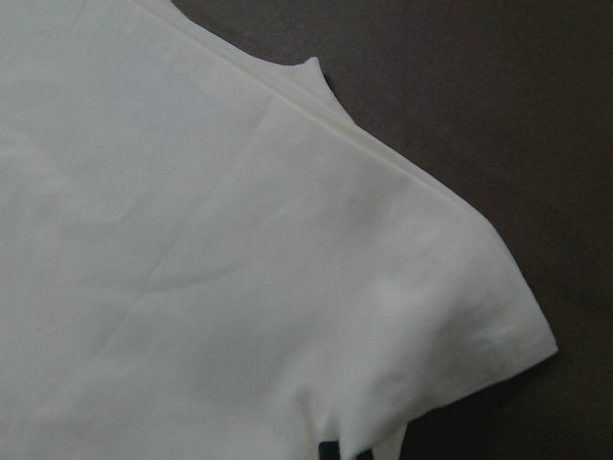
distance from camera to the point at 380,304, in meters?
0.168 m

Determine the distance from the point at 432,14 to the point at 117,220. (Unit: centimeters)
18.2 cm

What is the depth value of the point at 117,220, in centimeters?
23.1 cm

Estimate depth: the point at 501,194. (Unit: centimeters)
16.6 cm

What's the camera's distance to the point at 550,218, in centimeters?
15.8 cm

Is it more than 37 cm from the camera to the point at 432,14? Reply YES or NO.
NO

